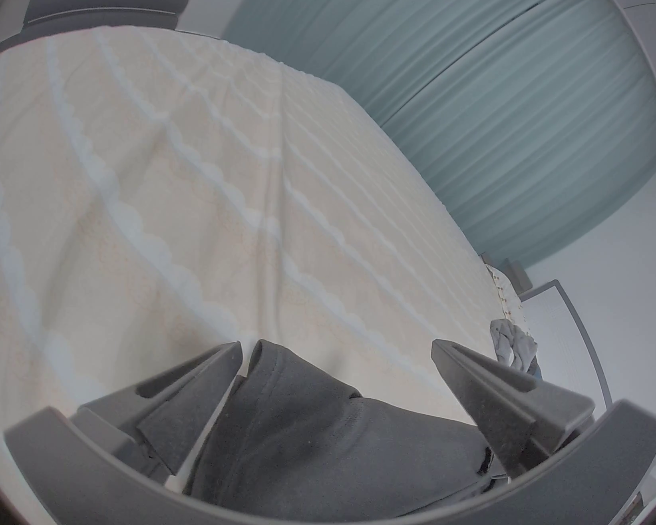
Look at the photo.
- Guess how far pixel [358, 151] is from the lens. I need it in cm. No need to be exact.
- I'd say 45 centimetres.
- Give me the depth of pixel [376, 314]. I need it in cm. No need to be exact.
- Its depth is about 21 centimetres.
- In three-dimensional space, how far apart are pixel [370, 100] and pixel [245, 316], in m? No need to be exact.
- I'd say 1.50 metres.
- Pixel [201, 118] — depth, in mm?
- About 163 millimetres from the camera.
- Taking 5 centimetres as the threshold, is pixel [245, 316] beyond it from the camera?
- Yes.
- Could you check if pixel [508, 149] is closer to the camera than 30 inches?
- No.
